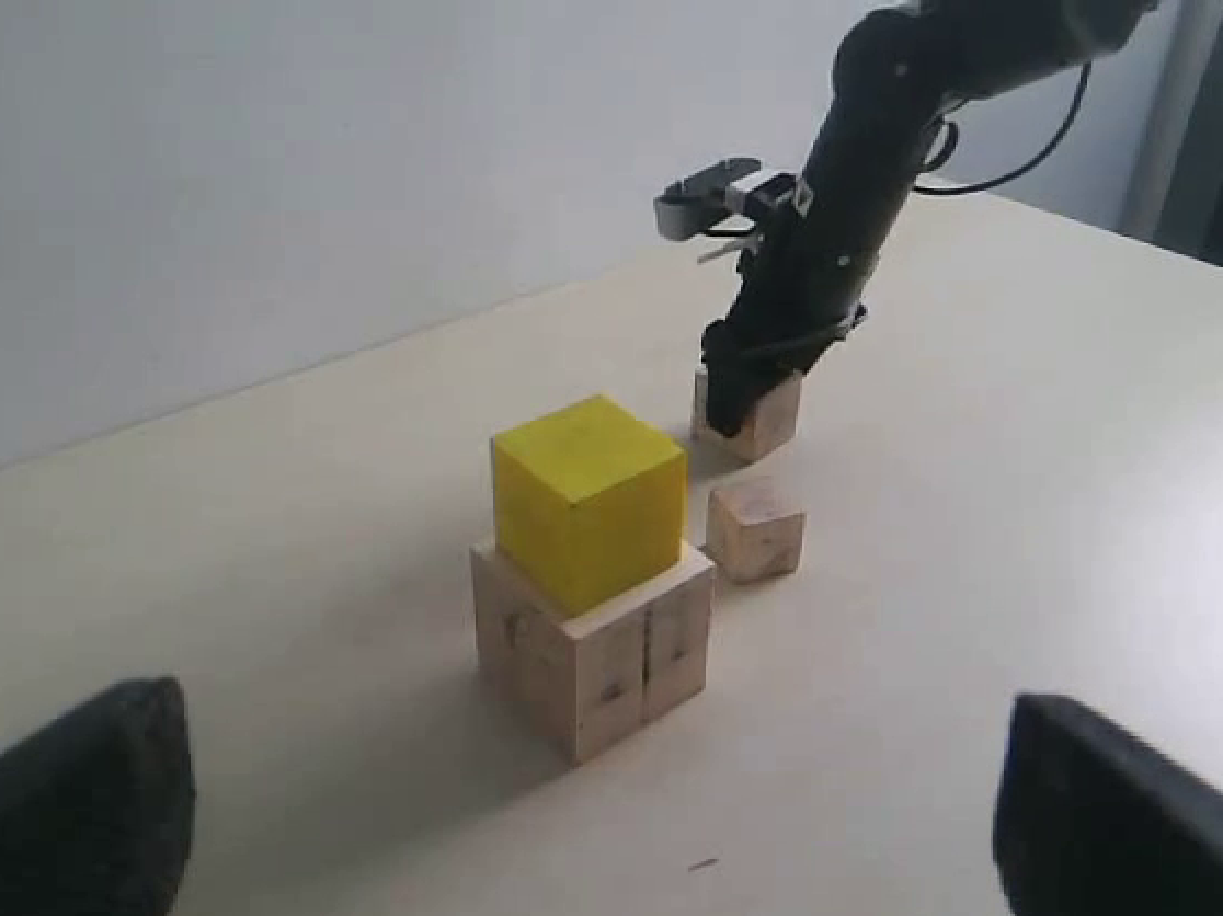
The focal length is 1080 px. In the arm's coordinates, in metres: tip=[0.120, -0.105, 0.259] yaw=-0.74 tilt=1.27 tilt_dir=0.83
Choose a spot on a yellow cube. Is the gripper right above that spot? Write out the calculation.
Yellow cube: pixel (588, 481)
Spot straight below the gripper: below the image
Gap right in the image ≈ -0.006 m
Gap up in the image ≈ 0.261 m
Image right, in the arm's axes = (cos(yaw), sin(yaw)) = (cos(-0.74), sin(-0.74)) = (0.738, -0.674)
Image up, in the arm's axes = (-sin(yaw), cos(yaw)) = (0.674, 0.738)
Move = gap right × image right + gap up × image up = -0.006 × (0.738, -0.674) + 0.261 × (0.674, 0.738) = (0.171, 0.197) m
New position = tip + move = (0.120, -0.105) + (0.171, 0.197) = (0.291, 0.092) m
Distance to move = √(0.171² + 0.197²) = 0.261 m
Lined up (within 0.02 m)? 0.261 ≥ 0.02, so no
